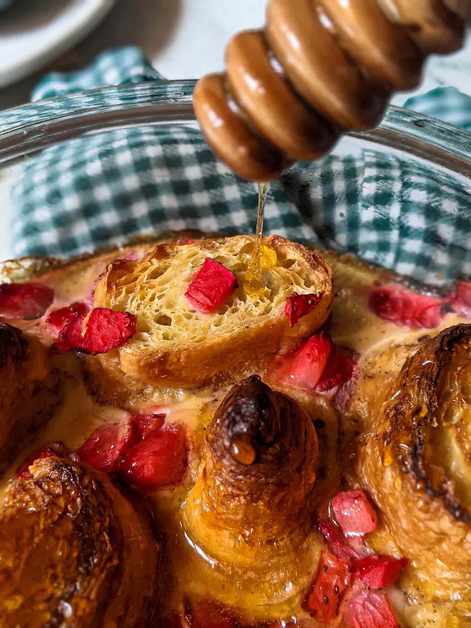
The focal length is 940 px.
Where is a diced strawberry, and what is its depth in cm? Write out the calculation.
Location: (97, 331)
Endpoints: (55, 342), (135, 321)
Apparent size = √((135 − 55)² + (342 − 321)²) = 83 px
True size ≈ 2.1 cm
Depth = focal length × true size ÷ apparent size = 940 × 2.1 ÷ 83 = 23.8 cm
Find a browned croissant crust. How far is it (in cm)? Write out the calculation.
Location: (257, 488)
Endpoints: (257, 375), (257, 603)
Apparent size = 603 − 375 = 228 px
True size ≈ 4.9 cm
Depth = focal length × true size ÷ apparent size = 940 × 4.9 ÷ 228 = 20.2 cm
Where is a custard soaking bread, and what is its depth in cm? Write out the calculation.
Location: (218, 329)
Endpoints: (99, 358), (331, 286)
Apparent size = √((331 − 99)² + (358 − 286)²) = 243 px
True size ≈ 6.1 cm
Depth = focal length × true size ÷ apparent size = 940 × 6.1 ÷ 243 = 23.6 cm
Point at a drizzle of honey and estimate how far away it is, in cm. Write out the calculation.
Location: (258, 253)
Endpoints: (255, 297), (263, 183)
Apparent size = √((263 − 255)² + (297 − 183)²) = 114 px
True size ≈ 2.9 cm
Depth = focal length × true size ÷ apparent size = 940 × 2.9 ÷ 114 = 23.9 cm
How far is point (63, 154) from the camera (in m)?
0.28
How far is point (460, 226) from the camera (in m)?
0.27
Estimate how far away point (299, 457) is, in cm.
20.2
